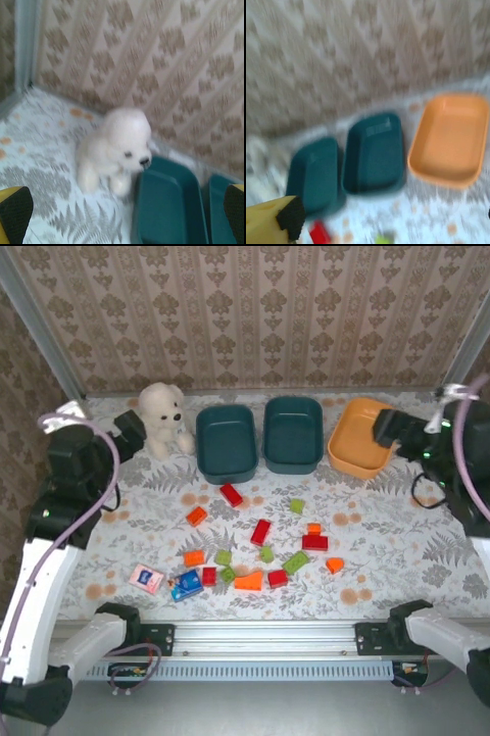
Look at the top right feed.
> how to center the jaws on the green lego at pixel (384,242)? left or right, up or down, how much
Measure in centimeters. Leave out the unit. Use signs: + is right and down.
-2.0, 33.3
> Estimate how much forward motion is left before the fingertips draw level with the green lego at pixel (384,242). Measure in centimeters. Leave out the unit.
21.6
